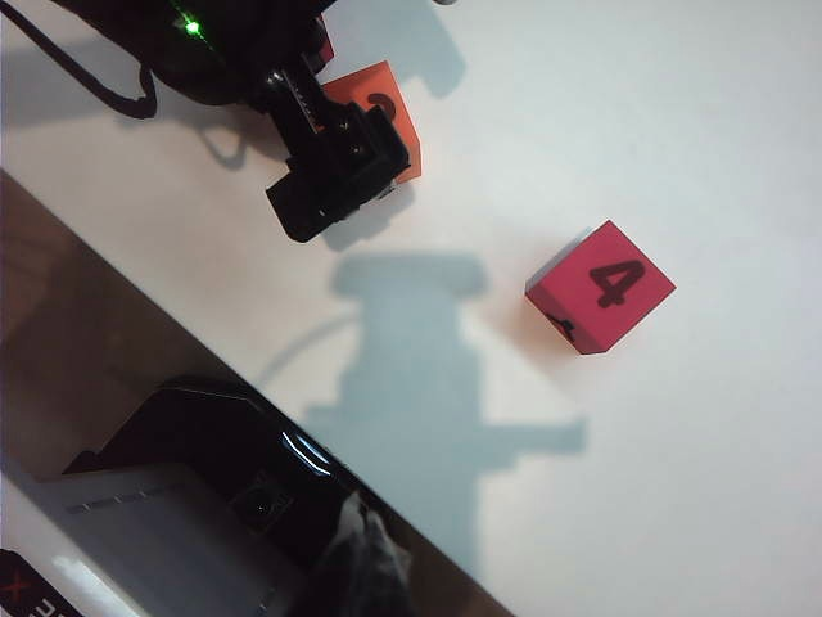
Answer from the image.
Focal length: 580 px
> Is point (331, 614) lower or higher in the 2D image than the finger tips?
Point (331, 614) is lower in the 2D image.
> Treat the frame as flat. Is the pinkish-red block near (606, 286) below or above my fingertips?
The pinkish-red block near (606, 286) appears above the fingertips in the frame.
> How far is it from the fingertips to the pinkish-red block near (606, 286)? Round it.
Measured at the fingertips, my distance to the pinkish-red block near (606, 286) is 24cm.
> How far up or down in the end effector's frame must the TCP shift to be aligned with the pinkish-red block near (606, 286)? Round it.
The up/down move of the end effector in its own frame that lines it up with the pinkish-red block near (606, 286) is 7cm down.
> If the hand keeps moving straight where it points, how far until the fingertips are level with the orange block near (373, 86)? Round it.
In the pointing direction, the distance still to close between the jaws and the orange block near (373, 86) is 27cm.
